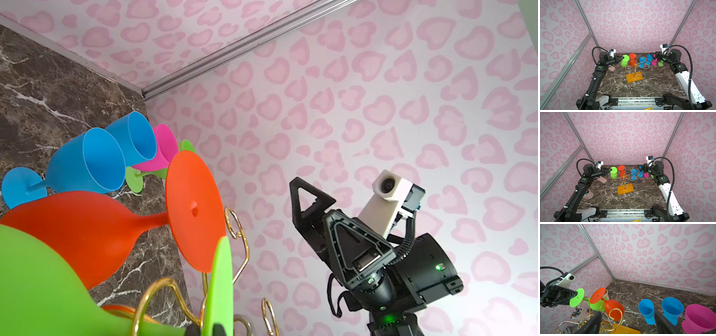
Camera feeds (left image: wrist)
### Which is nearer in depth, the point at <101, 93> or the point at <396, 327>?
the point at <396, 327>

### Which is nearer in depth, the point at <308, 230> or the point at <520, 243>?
the point at <308, 230>

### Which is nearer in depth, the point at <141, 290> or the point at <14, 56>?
the point at <14, 56>

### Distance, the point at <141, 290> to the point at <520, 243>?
approximately 853 millimeters

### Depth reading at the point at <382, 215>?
approximately 402 millimeters

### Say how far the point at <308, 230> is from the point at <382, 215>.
approximately 96 millimeters

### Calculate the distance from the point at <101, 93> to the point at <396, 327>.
approximately 707 millimeters

